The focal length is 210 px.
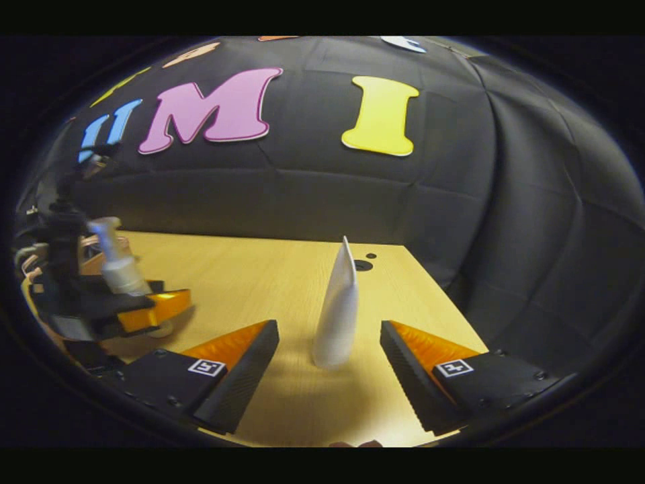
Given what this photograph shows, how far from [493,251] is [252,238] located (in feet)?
2.323

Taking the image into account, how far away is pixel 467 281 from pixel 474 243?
0.484 ft

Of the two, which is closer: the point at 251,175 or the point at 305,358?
the point at 305,358

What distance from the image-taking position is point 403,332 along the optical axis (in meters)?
0.114

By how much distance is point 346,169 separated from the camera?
0.422m

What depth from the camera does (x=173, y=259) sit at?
14.67 inches

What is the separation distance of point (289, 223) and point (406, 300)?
0.336m

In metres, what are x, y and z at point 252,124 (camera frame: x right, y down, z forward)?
(-0.156, -0.300, 0.351)

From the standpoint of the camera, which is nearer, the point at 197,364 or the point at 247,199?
the point at 197,364

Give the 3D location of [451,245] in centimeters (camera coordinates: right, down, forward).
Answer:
(39.8, 0.2, 53.4)

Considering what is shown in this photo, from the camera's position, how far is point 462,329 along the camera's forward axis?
23.3cm

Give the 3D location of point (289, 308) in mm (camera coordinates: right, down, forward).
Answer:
(-48, 108, 279)

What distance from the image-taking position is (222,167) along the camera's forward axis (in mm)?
404

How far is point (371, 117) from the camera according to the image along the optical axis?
0.351 metres

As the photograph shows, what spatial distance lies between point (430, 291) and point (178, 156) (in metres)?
0.693

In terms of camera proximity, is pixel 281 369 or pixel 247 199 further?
pixel 247 199

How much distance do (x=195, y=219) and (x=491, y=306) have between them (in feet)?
3.025

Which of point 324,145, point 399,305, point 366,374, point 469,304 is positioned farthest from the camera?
point 469,304

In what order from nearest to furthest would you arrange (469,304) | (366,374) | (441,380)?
(441,380)
(366,374)
(469,304)

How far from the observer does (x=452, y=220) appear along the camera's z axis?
0.488 m

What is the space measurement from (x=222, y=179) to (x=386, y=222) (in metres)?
0.425

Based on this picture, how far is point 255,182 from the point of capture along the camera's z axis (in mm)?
434

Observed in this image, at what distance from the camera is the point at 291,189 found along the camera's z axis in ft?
1.468
